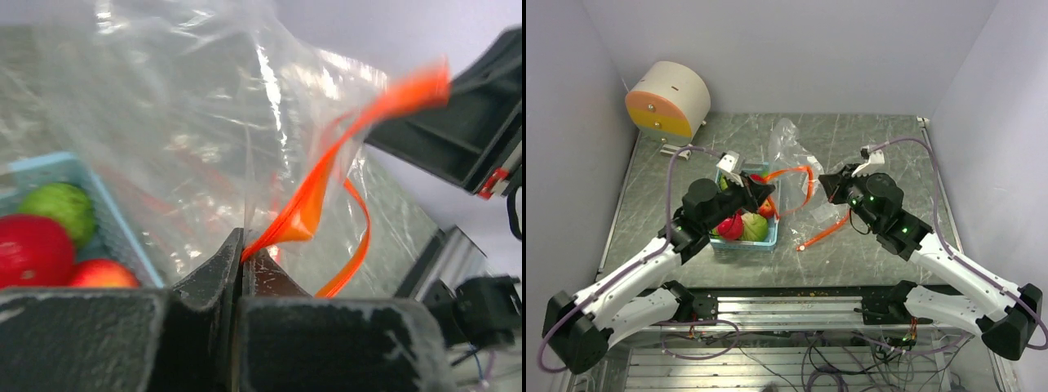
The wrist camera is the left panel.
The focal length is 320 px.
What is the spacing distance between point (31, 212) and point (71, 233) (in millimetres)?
39

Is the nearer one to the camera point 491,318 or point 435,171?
point 435,171

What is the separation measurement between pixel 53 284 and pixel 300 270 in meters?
0.318

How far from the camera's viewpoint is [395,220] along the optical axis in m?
0.635

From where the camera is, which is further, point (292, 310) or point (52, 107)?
point (52, 107)

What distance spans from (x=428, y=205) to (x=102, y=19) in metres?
0.771

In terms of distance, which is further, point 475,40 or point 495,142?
point 475,40

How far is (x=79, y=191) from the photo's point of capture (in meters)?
0.332

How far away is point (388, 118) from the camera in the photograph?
207 millimetres

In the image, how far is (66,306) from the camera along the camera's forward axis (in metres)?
0.037

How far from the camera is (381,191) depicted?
2.194 ft

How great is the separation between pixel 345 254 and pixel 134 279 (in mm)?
344

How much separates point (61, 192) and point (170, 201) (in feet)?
0.484

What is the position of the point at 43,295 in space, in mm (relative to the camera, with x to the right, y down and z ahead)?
(-26, 11, 37)

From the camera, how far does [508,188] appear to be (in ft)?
0.614

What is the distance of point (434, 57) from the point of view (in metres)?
0.615

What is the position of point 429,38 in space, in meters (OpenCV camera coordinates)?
(0.326, -0.306, 0.608)

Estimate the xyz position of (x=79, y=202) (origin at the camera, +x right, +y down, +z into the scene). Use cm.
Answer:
(-18.4, 0.5, 32.3)

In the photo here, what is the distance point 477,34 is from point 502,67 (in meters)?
0.503

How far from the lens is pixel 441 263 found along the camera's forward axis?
0.621 metres

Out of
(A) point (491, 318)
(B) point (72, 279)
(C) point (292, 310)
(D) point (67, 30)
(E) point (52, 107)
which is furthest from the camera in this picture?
(D) point (67, 30)

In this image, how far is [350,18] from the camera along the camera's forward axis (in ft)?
2.260

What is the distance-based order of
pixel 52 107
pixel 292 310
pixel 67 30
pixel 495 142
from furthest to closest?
1. pixel 67 30
2. pixel 52 107
3. pixel 495 142
4. pixel 292 310
